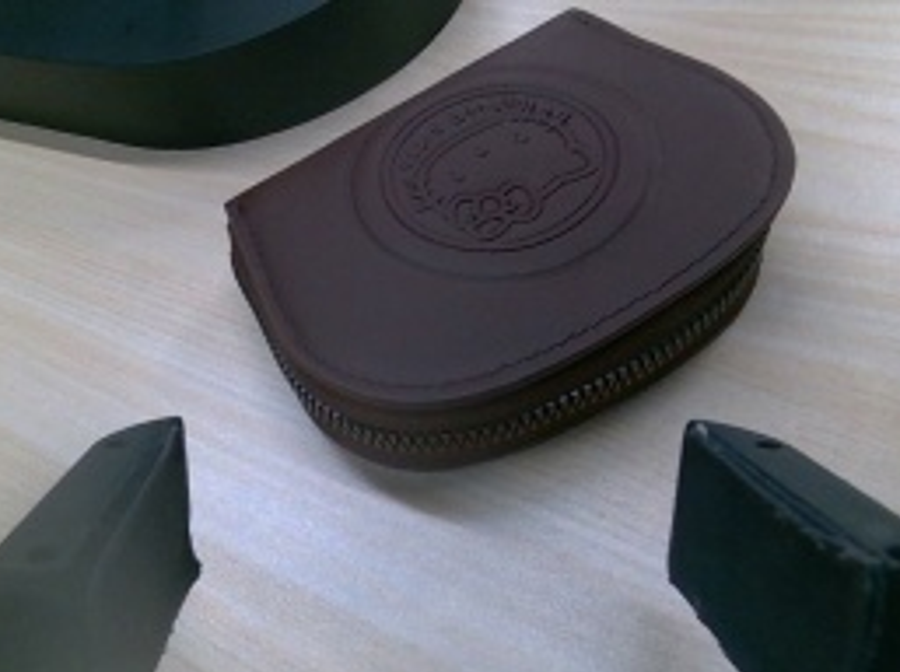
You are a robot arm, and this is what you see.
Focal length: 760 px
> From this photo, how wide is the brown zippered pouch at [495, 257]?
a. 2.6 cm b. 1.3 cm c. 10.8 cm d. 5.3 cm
c. 10.8 cm
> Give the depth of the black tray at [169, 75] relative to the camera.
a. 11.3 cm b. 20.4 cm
b. 20.4 cm
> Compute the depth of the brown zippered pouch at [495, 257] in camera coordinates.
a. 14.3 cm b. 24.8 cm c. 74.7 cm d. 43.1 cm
a. 14.3 cm
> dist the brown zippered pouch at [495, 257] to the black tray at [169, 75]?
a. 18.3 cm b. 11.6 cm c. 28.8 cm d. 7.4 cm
b. 11.6 cm
